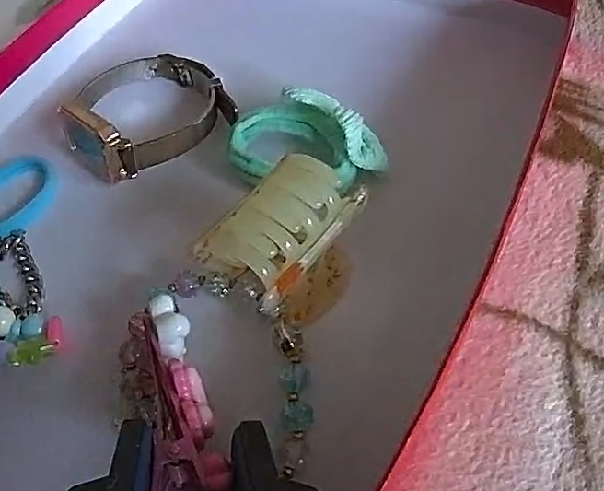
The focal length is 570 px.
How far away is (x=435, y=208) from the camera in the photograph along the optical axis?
0.554 feet

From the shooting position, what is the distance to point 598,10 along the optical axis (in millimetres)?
211

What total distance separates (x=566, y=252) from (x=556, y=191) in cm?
2.4

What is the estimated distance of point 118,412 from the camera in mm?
144

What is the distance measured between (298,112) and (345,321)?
0.07 metres

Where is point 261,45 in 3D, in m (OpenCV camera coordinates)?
(-0.015, -0.085, 0.232)

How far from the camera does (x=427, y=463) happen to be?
126 millimetres

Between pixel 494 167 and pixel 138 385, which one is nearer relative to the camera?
pixel 138 385

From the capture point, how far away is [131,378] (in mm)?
147

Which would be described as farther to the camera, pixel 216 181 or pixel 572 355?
pixel 216 181

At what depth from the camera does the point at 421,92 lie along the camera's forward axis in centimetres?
20.1

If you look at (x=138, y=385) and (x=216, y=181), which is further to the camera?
(x=216, y=181)

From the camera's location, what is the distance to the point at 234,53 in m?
0.23

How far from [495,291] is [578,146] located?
68mm

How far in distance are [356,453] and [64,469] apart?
79 mm

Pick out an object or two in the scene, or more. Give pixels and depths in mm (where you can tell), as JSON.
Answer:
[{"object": "pink hair clip", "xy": [187, 397], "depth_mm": 128}, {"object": "beaded chain", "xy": [293, 397]}]

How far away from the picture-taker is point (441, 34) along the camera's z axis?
21.8 cm

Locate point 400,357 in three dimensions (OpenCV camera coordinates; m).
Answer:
(0.026, 0.028, 0.142)
